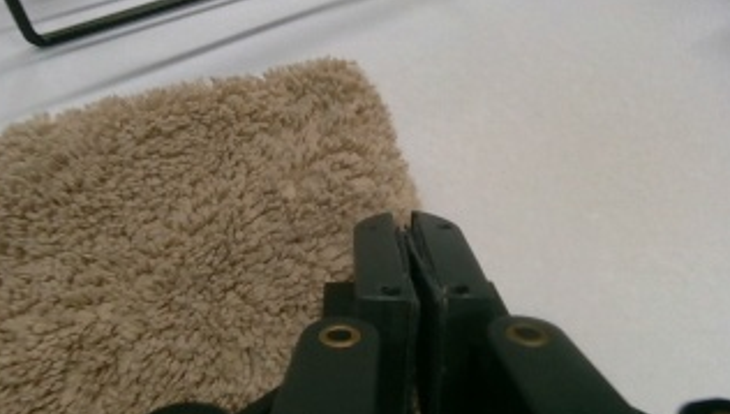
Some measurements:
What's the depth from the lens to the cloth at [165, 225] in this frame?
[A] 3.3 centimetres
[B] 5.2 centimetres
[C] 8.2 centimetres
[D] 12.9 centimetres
[D] 12.9 centimetres
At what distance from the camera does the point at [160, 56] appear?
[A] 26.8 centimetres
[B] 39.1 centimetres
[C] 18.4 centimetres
[C] 18.4 centimetres
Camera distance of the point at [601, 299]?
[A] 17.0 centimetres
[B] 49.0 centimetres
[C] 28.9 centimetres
[A] 17.0 centimetres
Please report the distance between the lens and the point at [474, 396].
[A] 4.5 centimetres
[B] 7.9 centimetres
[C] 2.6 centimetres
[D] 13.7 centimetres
[B] 7.9 centimetres
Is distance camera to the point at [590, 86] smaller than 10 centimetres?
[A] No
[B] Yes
[A] No
